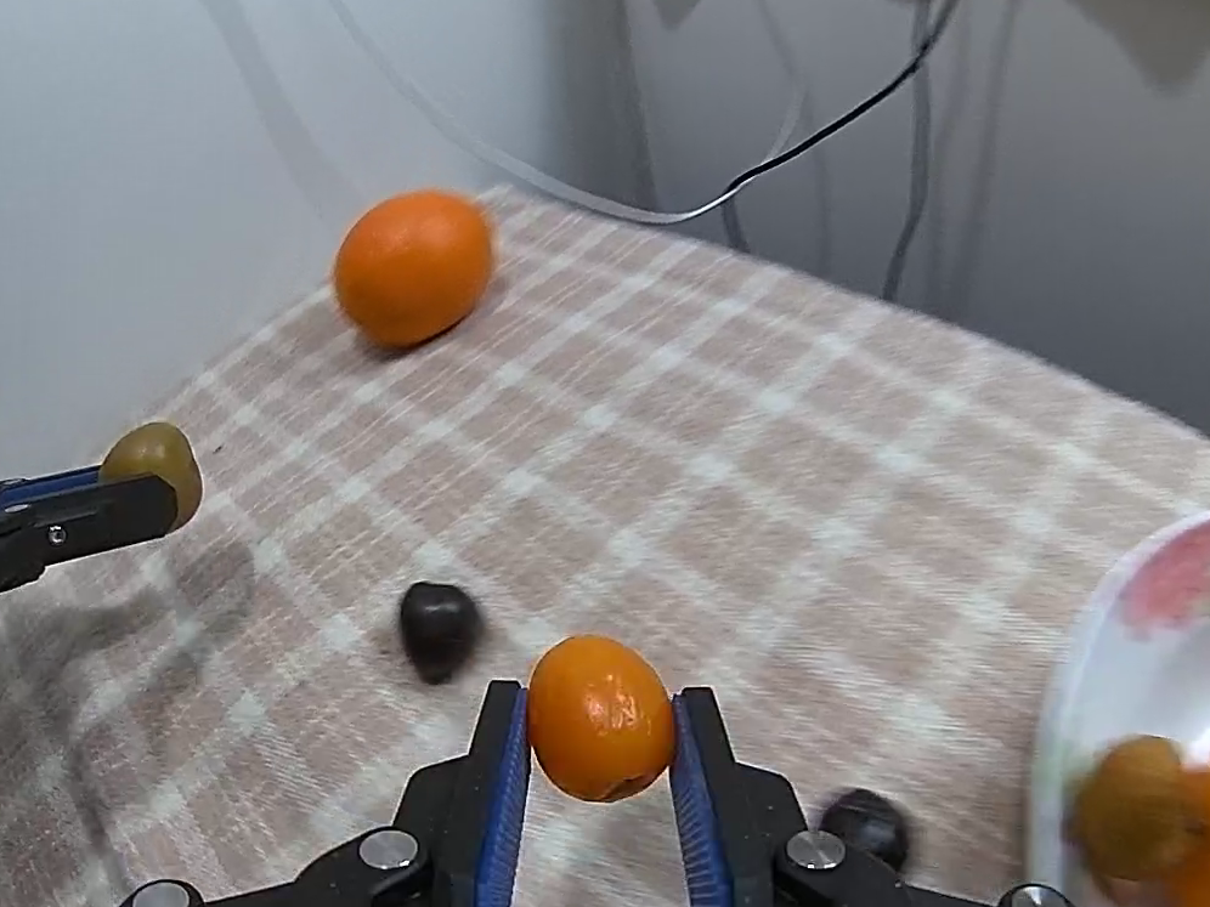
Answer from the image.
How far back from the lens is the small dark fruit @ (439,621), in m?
0.196m
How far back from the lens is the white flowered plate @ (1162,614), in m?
0.143m
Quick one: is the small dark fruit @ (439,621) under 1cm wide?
no
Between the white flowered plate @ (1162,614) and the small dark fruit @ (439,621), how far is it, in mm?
187mm
